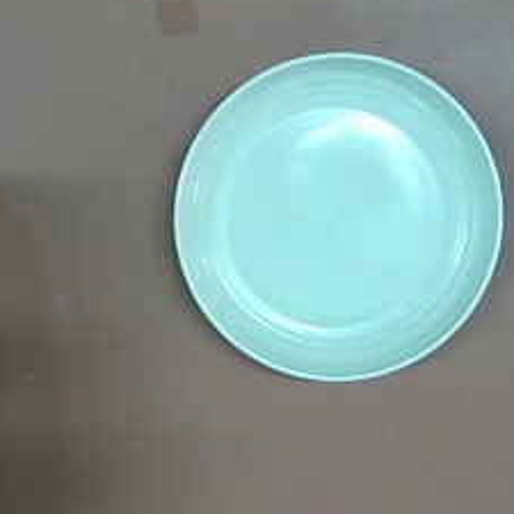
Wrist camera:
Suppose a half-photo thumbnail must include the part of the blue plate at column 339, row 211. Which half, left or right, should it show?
right
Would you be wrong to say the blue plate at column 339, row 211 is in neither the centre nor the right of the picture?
yes
